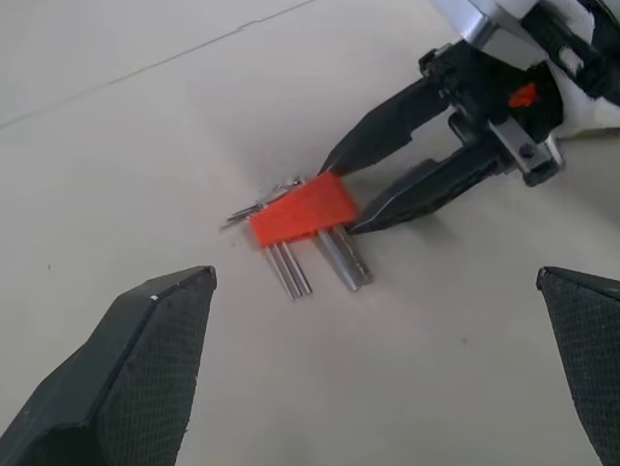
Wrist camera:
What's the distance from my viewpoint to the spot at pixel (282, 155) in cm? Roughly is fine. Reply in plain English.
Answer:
About 25 cm.
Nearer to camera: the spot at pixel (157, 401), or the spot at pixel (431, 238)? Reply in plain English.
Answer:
The spot at pixel (157, 401) is nearer.
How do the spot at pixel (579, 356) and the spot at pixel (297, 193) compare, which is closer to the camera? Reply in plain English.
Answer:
That would be the spot at pixel (579, 356).
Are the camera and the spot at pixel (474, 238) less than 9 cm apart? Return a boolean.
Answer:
False
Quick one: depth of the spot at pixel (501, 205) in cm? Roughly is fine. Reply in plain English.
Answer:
It's 23 cm away.
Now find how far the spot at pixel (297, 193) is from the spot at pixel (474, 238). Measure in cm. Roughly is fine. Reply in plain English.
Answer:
approx 8 cm
